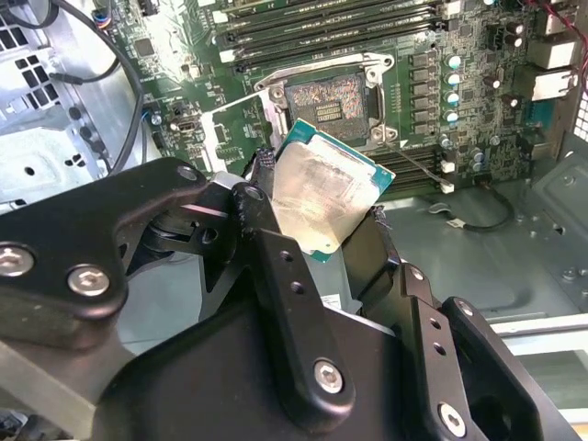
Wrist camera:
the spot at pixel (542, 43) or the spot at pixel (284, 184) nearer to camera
The spot at pixel (284, 184).

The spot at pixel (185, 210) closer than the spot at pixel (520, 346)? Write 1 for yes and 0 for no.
1

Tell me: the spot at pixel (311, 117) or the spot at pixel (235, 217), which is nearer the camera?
The spot at pixel (235, 217).

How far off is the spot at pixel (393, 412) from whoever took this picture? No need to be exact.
Approx. 7 cm.

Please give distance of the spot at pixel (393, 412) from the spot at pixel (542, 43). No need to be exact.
Approx. 27 cm.

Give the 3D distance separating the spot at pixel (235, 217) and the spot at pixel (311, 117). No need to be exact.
Approx. 20 cm.

